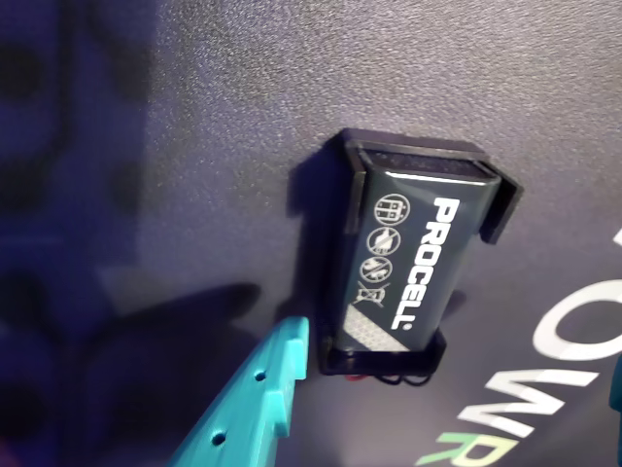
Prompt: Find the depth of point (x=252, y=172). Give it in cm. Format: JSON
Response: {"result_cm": 9.9}

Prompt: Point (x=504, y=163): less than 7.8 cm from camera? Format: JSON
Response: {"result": false}

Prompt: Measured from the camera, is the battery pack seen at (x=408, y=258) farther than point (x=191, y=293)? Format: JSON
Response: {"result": false}

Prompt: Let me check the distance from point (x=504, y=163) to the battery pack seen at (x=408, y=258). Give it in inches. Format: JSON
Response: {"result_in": 1.9}

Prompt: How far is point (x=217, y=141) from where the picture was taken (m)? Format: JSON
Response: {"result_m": 0.093}

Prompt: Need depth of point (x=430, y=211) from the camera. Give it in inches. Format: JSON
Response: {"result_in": 3.4}

